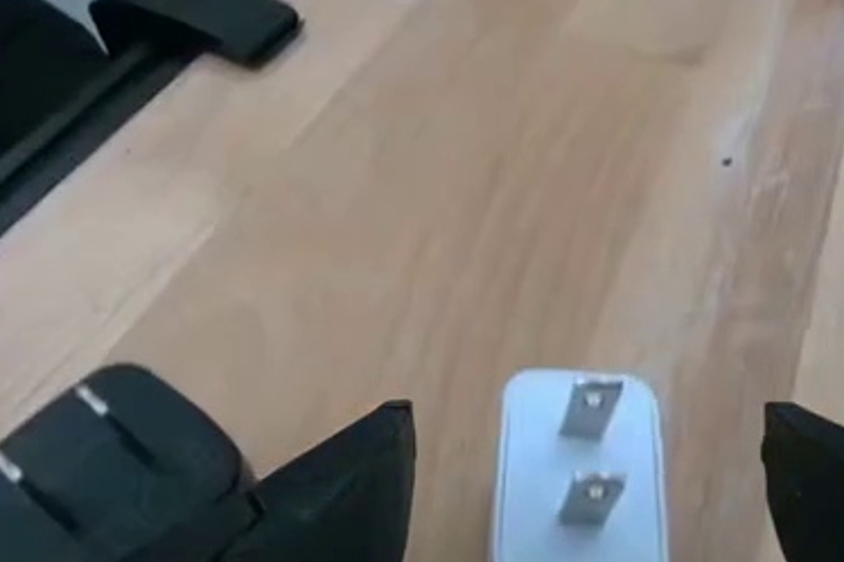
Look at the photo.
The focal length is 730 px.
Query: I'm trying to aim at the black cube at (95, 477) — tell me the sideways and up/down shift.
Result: 6.8 centimeters to the left; 0.1 centimeters down
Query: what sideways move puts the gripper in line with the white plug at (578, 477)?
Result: 0.2 centimeters to the left
